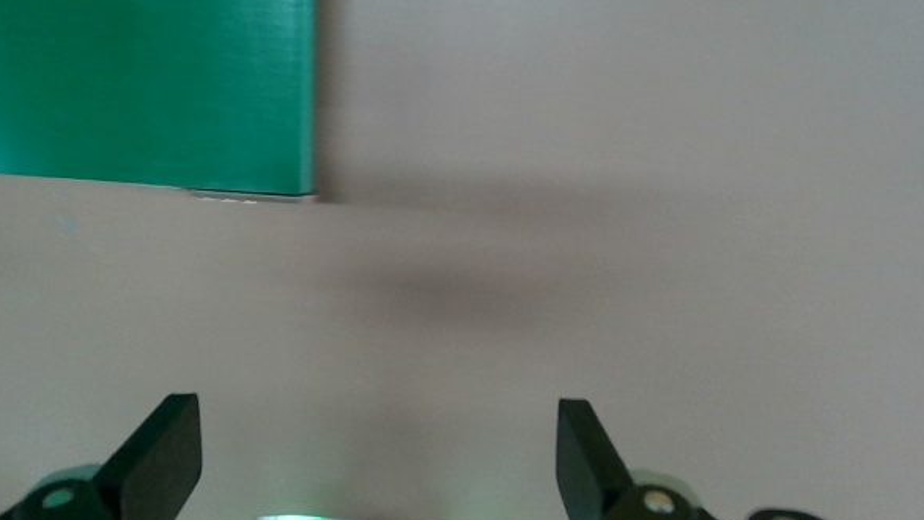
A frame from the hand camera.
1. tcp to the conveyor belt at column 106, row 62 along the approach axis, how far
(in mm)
Around 241 millimeters forward.
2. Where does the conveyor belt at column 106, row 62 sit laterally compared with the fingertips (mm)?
Close to 191 millimeters left.
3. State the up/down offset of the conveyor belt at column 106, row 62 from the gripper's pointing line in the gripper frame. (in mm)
That's 116 millimeters up, gripper frame.
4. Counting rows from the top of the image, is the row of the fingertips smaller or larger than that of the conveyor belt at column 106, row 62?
The row number is larger for the fingertips.
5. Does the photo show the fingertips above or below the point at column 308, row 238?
In the photo, the fingertips are below the point at column 308, row 238.
